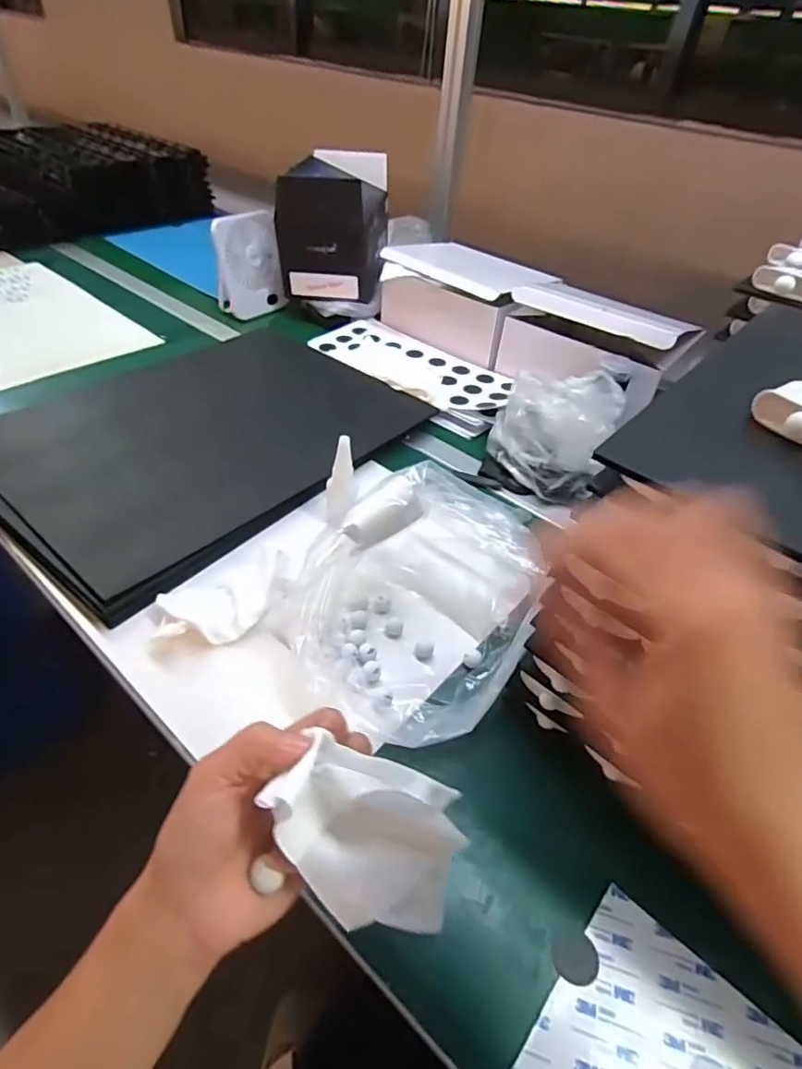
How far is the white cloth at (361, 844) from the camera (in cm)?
26.7
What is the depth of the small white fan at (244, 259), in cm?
98.4
